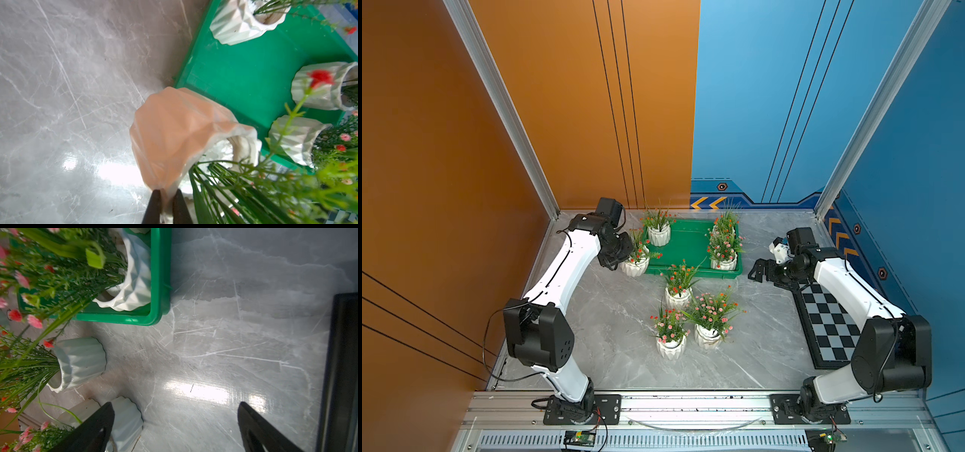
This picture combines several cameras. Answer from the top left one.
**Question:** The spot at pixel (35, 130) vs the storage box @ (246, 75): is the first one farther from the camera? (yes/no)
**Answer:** No.

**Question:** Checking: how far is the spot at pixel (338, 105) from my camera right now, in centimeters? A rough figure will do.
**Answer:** 30 cm.

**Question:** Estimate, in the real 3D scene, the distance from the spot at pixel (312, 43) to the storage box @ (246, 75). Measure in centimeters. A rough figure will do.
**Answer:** 15 cm.

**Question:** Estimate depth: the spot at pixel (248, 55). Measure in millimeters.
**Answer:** 309 mm.

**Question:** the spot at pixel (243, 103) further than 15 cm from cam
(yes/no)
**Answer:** Yes.

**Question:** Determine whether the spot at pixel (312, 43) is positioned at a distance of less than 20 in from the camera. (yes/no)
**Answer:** Yes.

